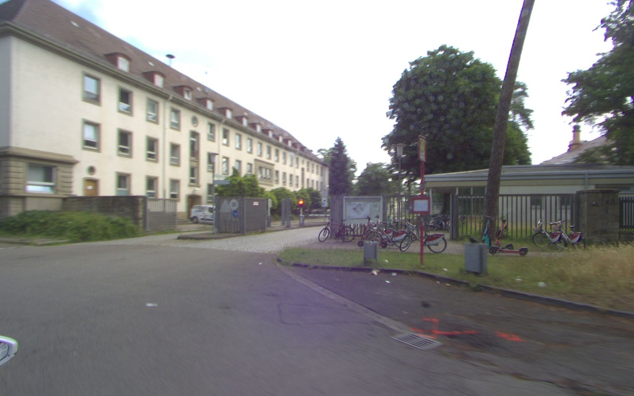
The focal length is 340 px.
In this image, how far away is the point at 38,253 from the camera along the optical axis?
11333 mm

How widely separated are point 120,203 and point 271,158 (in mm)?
33493

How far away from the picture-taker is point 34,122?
22823 mm

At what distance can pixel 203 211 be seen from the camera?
32969mm

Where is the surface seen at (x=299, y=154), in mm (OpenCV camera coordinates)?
(-3306, -8076, 66789)

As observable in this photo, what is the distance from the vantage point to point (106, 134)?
27.7 metres

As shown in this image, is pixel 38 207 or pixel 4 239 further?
pixel 38 207

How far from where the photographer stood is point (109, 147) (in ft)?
91.7

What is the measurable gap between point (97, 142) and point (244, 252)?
2202 cm

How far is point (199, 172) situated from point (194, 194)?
2456 millimetres

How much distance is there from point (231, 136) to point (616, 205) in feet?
129

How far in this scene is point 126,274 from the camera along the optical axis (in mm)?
8097

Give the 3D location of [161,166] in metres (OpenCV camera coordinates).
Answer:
(-14.88, -2.94, 33.16)

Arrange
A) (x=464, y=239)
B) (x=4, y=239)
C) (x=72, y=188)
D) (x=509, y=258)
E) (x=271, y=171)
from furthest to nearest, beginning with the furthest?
(x=271, y=171)
(x=72, y=188)
(x=4, y=239)
(x=464, y=239)
(x=509, y=258)

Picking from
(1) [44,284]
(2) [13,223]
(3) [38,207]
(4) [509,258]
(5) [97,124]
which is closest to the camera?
(1) [44,284]

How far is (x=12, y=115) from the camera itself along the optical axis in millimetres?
21805

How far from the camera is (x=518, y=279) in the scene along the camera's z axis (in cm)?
700

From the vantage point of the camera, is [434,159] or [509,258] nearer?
[509,258]

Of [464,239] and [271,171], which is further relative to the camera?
[271,171]

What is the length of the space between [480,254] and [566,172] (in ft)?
62.5

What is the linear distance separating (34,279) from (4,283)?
1.74 ft

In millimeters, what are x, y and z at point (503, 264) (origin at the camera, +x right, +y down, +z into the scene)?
(5159, 1775, 9367)

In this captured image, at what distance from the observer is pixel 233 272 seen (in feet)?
28.8
